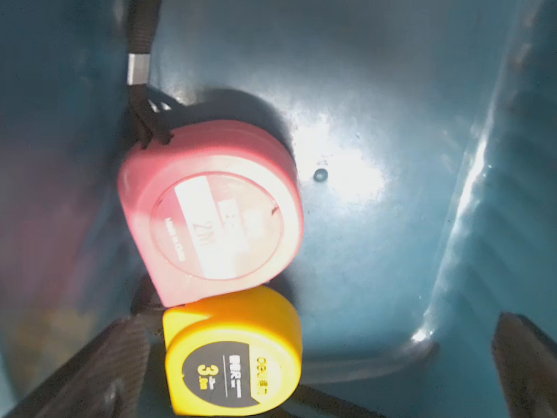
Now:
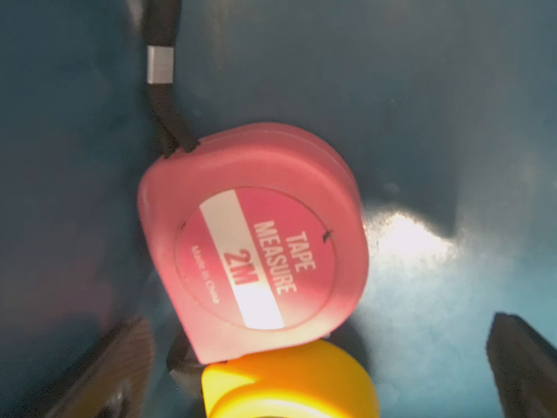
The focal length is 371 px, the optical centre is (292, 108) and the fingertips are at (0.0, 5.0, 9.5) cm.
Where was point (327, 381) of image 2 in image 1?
[266, 315]
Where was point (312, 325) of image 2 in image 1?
[257, 275]
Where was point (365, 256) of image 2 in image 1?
[302, 225]
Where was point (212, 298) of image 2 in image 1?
[179, 257]
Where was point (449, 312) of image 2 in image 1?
[357, 262]
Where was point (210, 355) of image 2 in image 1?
[173, 300]
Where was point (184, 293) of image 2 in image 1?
[156, 254]
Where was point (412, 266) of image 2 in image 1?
[333, 229]
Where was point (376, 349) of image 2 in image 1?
[301, 290]
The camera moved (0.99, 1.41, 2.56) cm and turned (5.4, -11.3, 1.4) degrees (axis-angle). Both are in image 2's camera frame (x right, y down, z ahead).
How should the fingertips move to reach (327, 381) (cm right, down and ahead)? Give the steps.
In image 1: (266, 315)
Lens distortion: small
With the camera's turn undone = (266, 315) rotated by (-5.4, 11.3, -1.4) degrees = (346, 365)
Parallax in x = 346 − 327 = 19 px
Pixels from centre = 346 − 292 = 54 px
Depth = (focal length × move right − pixels from centre × move ahead) / parallax = (371 × 0.99 − 54 × 2.56) / 19 = (367.29 − 138.24) / 19 = 229.05 / 19 = 12.1 cm
Right of the camera ≈ 1.1 cm
Down from the camera ≈ 8.3 cm
Offset = (right, down, depth) − fingertips = (1.1, 8.3, 12.1) − (0.0, 5.0, 9.5) = (1.1, 3.3, 2.6) cm
Between the fingers? no
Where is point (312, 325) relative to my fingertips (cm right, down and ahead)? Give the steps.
In image 1: (257, 275)
Lens distortion: small
With the camera's turn undone = (257, 275) rotated by (-5.4, 11.3, -1.4) degrees = (335, 319)
Parallax in x = 335 − 312 = 23 px
Pixels from centre = 335 − 292 = 43 px
Depth = (focal length × move right − pixels from centre × move ahead) / parallax = (371 × 0.99 − 43 × 2.56) / 23 = (367.29 − 110.08) / 23 = 257.21 / 23 = 11.2 cm
Right of the camera ≈ 0.6 cm
Down from the camera ≈ 6.1 cm
Offset = (right, down, depth) − fingertips = (0.6, 6.1, 11.2) − (0.0, 5.0, 9.5) = (0.6, 1.1, 1.7) cm
Between the fingers? maybe
